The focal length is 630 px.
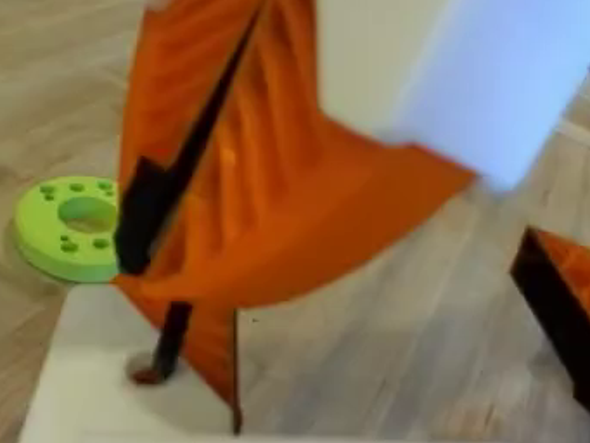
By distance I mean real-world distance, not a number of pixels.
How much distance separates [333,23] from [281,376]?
29.0cm

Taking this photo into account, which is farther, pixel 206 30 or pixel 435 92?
pixel 206 30

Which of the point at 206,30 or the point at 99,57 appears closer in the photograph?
the point at 206,30

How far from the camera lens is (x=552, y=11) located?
0.303 feet

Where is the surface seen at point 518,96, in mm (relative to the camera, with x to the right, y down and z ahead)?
(33, -19, 98)

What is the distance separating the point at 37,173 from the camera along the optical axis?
43.9 centimetres

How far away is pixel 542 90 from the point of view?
9.9cm

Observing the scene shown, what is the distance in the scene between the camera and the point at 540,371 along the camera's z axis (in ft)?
1.44

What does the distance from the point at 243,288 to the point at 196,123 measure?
3.9 cm

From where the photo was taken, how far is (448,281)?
488 millimetres

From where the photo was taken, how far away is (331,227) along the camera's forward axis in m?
0.11

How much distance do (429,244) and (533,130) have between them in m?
0.42

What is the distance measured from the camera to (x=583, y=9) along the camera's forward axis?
0.309 feet

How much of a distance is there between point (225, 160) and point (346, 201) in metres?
0.03

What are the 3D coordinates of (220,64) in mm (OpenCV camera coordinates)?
(-16, -34, 135)

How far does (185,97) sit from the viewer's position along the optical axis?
0.465ft

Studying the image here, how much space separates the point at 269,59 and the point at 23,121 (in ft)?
1.41

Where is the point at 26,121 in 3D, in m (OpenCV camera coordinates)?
(-0.216, -0.080, 0.489)

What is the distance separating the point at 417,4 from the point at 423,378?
340mm

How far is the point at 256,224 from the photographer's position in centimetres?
11.5

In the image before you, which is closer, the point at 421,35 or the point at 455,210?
the point at 421,35

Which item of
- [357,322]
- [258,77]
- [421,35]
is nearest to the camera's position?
[421,35]

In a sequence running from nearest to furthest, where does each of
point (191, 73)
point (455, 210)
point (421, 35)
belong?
point (421, 35)
point (191, 73)
point (455, 210)
